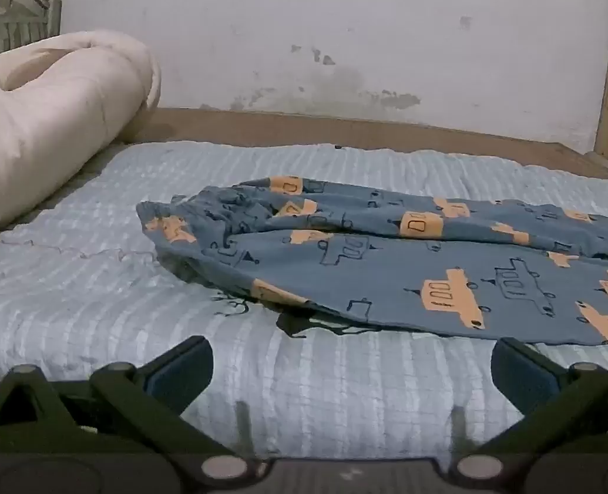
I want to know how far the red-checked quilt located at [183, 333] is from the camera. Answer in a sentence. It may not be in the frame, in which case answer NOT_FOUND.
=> NOT_FOUND
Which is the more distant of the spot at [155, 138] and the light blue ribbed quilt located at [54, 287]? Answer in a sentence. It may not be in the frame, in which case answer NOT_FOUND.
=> I think the spot at [155, 138].
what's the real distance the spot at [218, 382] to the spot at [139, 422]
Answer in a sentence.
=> It's about 14.8 cm.
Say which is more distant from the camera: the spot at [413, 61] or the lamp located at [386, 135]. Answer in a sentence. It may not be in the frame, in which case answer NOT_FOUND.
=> NOT_FOUND
